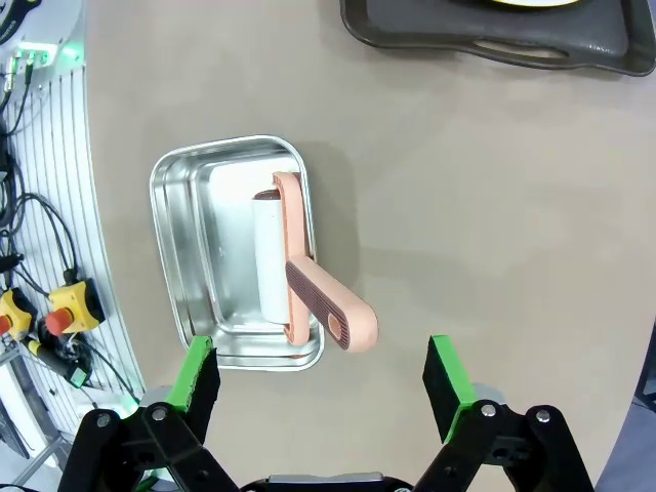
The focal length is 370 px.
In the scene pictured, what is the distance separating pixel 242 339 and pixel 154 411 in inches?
9.76

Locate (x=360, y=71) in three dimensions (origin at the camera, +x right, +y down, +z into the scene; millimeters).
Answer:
(25, -146, 275)

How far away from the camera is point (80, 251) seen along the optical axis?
1.743ft

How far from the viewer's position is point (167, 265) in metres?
0.281

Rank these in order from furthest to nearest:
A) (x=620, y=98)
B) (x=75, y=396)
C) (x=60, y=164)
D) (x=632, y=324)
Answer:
1. (x=75, y=396)
2. (x=60, y=164)
3. (x=632, y=324)
4. (x=620, y=98)

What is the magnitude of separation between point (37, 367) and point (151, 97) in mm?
737

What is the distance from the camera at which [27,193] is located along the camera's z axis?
1.699ft

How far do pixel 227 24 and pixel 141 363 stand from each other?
37.3cm

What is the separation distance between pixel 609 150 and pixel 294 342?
32.2 cm

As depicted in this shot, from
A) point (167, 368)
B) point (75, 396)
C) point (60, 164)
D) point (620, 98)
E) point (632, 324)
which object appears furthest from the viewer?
point (75, 396)

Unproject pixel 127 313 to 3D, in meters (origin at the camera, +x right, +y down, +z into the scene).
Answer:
(-0.225, 0.067, 0.369)

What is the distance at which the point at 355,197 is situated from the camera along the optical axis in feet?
0.993

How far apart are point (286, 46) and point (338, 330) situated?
9.32 inches

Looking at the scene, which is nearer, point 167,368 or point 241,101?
point 241,101

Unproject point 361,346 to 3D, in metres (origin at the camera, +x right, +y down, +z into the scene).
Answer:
(0.015, 0.044, 0.168)

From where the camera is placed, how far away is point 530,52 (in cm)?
24.7

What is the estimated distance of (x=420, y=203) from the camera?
296mm

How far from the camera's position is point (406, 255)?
30.9cm

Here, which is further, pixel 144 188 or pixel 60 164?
pixel 60 164

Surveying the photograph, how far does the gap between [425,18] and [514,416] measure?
0.944 ft

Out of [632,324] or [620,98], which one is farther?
[632,324]

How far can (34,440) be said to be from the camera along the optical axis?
673 mm

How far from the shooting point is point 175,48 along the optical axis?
28.9cm
